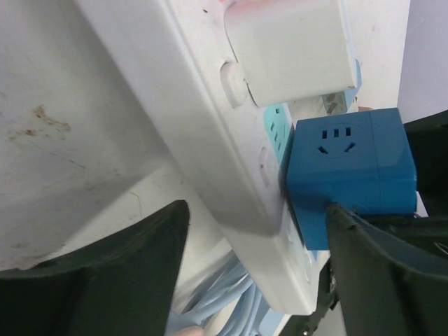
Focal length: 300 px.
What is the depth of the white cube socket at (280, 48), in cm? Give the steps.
Real size ≈ 4.1 cm
Edge pixels: (236, 56), (350, 37)
Size in the image = √((350 − 236)² + (56 − 37)²) = 116 px
Depth = focal length × real size / size in the image = 300 × 4.1 / 116 = 10.6 cm
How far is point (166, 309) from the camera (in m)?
0.121
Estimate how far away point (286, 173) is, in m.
0.154
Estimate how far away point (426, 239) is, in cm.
13.8
